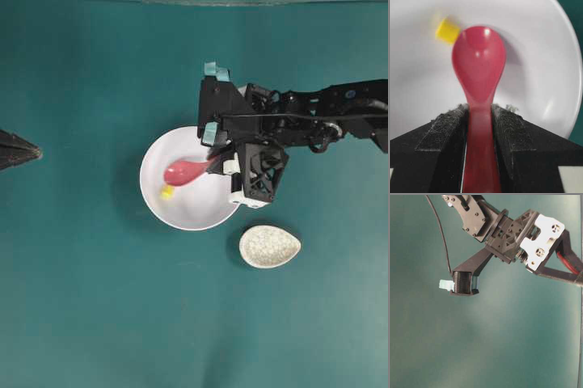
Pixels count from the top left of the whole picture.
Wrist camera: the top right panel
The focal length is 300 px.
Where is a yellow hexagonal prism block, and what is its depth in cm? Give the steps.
Position in the image: (447, 30)
Opposite edges: (443, 40), (452, 21)
Size in the image = √((452 - 443)² + (40 - 21)²) = 21 px
True size ≈ 1.7 cm
Distance = focal length · true size / size in the image = 300 · 1.7 / 21 = 24.3 cm
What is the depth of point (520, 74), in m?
0.235
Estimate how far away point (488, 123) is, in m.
0.157
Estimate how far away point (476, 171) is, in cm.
13.6
